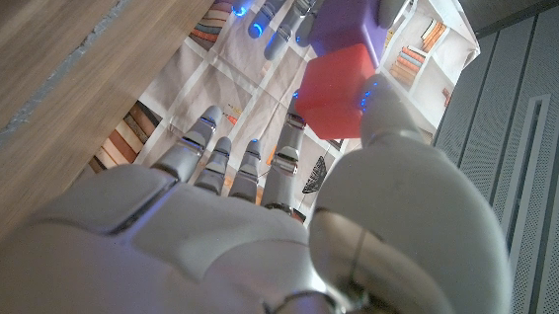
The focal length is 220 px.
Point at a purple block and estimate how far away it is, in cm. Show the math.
Position in the image: (347, 27)
Edge pixels: (319, 12), (379, 26)
Apparent size = √((379 − 319)² + (26 − 12)²) = 62 px
Real size ≈ 4.3 cm
Depth = focal length × real size ÷ apparent size = 220 × 4.3 ÷ 62 = 15.3 cm
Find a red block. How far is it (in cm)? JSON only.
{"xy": [338, 72], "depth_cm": 13.0}
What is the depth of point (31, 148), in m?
0.269
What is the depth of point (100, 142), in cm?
44.4
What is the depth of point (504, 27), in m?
1.612
